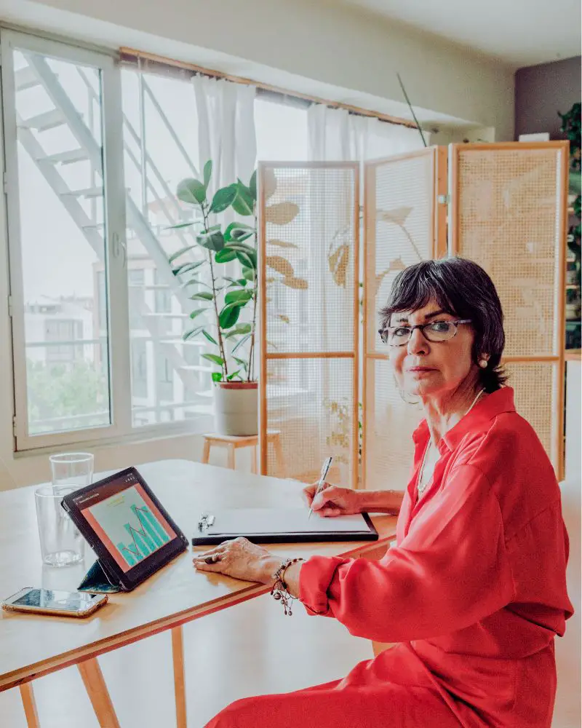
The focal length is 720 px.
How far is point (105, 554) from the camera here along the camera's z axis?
44.5 inches

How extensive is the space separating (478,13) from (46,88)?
264 centimetres

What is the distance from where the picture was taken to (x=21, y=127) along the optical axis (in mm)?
3434

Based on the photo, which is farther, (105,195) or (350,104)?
(350,104)

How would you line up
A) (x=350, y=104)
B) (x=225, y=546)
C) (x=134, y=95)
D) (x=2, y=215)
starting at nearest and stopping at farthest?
(x=225, y=546)
(x=2, y=215)
(x=134, y=95)
(x=350, y=104)

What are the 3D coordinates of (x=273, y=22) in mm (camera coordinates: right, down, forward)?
(-98, -1871, 3928)

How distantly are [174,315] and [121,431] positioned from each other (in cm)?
77

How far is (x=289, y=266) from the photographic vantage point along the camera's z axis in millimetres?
3428

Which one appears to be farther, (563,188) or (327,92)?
(327,92)

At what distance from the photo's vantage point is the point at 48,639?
0.97 metres

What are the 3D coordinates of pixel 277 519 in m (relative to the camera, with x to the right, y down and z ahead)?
(-0.03, 0.31, 1.44)

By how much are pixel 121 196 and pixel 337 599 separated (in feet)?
10.2

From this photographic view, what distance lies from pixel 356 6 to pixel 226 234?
1638 mm

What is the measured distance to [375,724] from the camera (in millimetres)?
1070

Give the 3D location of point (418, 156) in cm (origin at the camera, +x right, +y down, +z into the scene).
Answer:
(60, -98, 337)

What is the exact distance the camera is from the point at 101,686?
52.2 inches

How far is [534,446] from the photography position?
43.2 inches

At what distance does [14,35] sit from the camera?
3275 mm

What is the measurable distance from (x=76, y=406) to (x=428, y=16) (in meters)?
3.17

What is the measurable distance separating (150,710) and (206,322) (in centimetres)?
257

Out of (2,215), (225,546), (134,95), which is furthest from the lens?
(134,95)

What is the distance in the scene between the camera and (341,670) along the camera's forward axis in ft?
7.40

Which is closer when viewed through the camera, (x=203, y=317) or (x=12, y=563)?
(x=12, y=563)
